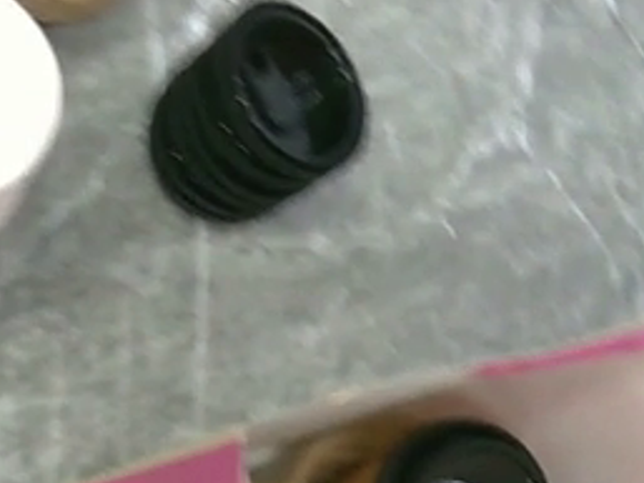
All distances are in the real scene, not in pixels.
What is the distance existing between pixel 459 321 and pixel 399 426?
0.15 meters

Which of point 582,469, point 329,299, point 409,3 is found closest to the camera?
point 582,469

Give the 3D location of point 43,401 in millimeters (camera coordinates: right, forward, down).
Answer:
(-134, 458, 77)

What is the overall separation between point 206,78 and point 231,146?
3.3 cm

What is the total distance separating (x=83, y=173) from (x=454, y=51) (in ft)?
0.86

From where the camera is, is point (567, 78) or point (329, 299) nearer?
point (329, 299)

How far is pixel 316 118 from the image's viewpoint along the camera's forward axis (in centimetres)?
50.6

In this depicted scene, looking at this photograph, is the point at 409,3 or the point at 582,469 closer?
the point at 582,469

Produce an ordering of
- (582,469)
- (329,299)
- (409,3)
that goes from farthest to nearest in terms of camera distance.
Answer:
(409,3) > (329,299) > (582,469)

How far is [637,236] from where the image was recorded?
66.9 centimetres

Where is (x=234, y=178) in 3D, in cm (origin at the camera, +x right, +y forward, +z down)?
(-4.3, 48.2, -3.0)

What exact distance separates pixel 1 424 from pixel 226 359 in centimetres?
12.3

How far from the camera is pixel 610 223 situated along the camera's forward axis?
0.66m

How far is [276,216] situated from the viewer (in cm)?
55.3

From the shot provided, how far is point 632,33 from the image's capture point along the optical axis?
73.1cm

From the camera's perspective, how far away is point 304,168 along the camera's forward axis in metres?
0.47

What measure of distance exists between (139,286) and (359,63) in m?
0.21

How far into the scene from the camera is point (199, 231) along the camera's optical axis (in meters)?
0.53

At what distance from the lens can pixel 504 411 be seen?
1.422 feet

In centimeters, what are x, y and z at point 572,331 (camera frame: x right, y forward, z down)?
(15.0, 61.9, 5.6)

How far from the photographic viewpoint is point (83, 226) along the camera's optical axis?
499mm

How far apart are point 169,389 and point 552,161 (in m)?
0.30
